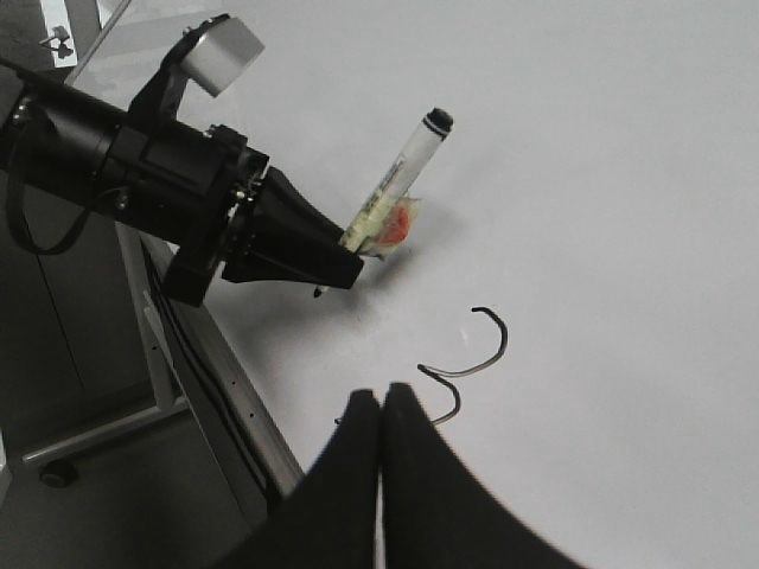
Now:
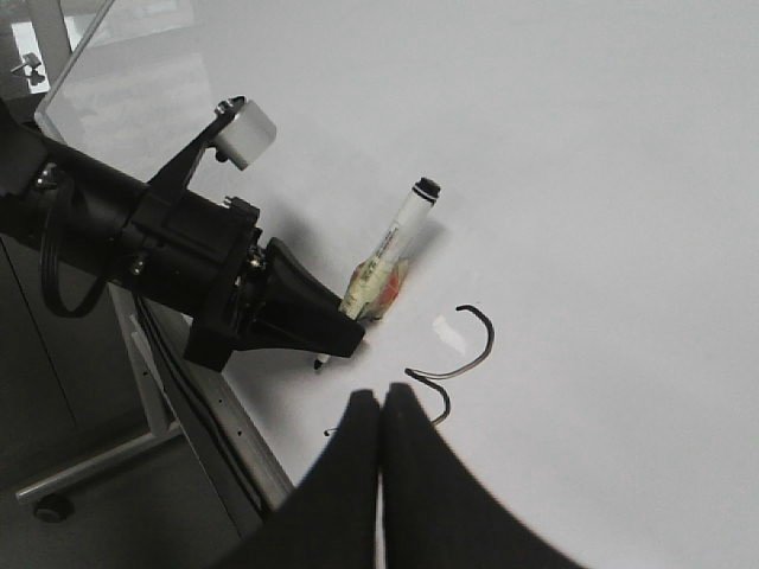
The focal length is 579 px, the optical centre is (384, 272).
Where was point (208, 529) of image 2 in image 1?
[208, 504]
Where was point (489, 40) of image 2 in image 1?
[520, 44]
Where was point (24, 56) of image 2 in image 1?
[53, 28]
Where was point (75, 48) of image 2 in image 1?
[105, 23]
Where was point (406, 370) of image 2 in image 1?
[418, 365]
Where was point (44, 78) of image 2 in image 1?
[72, 52]
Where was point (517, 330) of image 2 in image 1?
[531, 334]
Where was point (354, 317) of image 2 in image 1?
moved
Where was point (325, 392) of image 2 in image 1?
[337, 382]
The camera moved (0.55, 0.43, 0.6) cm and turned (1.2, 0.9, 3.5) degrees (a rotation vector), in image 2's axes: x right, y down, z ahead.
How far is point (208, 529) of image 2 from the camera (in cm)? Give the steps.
Same point in image 1: (208, 504)
Lens distortion: small
With the camera's turn undone = (208, 504) rotated by (-1.2, -0.9, -3.5) degrees = (212, 530)
Parallax in x = 212 - 208 = 4 px, too small to triangulate
Estimated depth ~ 123.0 cm
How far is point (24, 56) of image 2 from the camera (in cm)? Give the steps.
Same point in image 1: (53, 28)
Lens distortion: small
With the camera's turn undone = (53, 28) rotated by (-1.2, -0.9, -3.5) degrees = (30, 61)
Parallax in x = 30 - 24 = 6 px, too small to triangulate
Estimated depth ~ 87.1 cm
